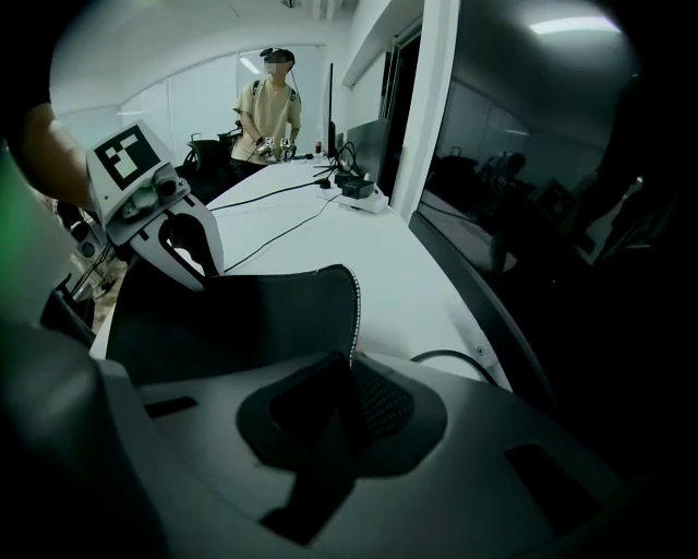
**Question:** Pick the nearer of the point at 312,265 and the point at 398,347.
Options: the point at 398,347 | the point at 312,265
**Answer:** the point at 398,347

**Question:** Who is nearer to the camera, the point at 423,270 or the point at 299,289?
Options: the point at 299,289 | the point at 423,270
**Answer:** the point at 299,289

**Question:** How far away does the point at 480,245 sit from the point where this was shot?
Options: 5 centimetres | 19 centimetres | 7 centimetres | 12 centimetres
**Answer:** 7 centimetres

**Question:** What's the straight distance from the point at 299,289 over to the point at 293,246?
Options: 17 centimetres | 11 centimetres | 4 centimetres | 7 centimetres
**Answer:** 17 centimetres

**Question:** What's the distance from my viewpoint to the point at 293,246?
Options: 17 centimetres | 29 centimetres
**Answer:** 29 centimetres

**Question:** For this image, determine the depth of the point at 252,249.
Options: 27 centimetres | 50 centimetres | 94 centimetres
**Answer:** 27 centimetres

